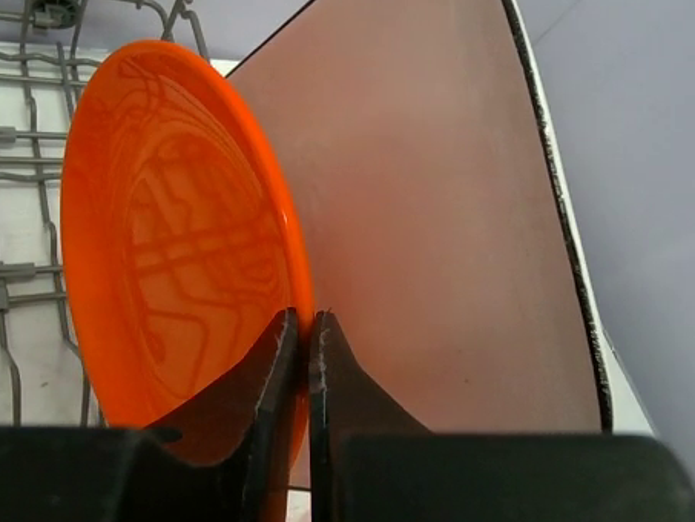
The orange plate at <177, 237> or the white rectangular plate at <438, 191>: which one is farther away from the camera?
The orange plate.
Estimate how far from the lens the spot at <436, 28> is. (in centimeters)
About 15.8 centimeters.
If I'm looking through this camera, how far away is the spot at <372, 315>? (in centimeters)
About 18.3 centimeters.
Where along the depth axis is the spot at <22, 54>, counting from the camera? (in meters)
About 0.356 meters.
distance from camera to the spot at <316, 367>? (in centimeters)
About 10.4 centimeters.
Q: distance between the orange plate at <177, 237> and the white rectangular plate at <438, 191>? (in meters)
About 0.090 meters.
